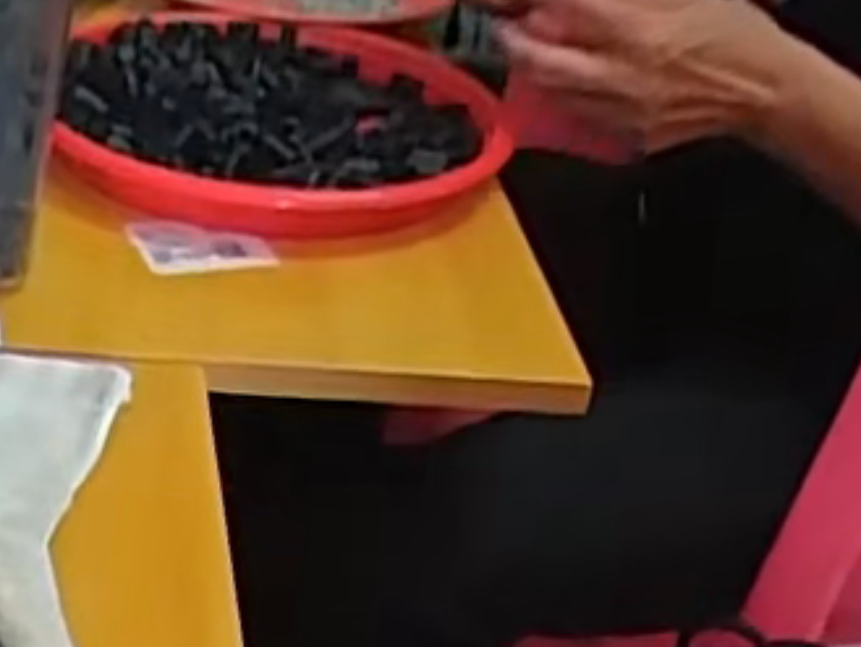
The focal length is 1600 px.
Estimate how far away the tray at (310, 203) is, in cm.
82.0
